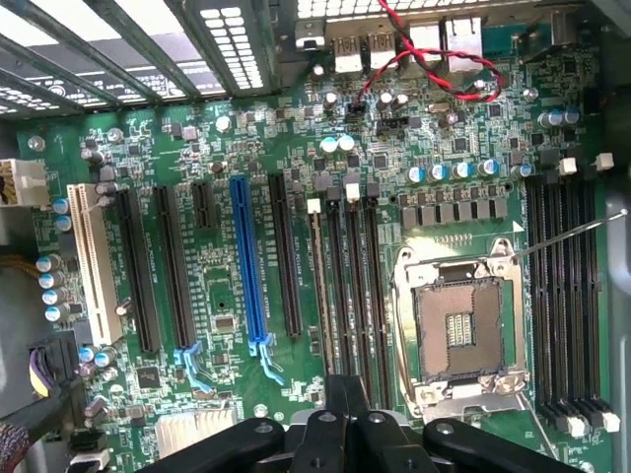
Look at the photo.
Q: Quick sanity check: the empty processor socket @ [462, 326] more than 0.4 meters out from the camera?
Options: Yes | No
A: No
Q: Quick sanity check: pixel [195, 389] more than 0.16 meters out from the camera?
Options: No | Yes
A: Yes
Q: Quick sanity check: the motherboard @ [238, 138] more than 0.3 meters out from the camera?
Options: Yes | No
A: No
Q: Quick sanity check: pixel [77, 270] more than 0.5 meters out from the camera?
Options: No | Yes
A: No
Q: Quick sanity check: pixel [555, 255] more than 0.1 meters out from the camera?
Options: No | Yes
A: Yes
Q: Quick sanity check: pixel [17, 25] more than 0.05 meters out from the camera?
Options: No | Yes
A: Yes
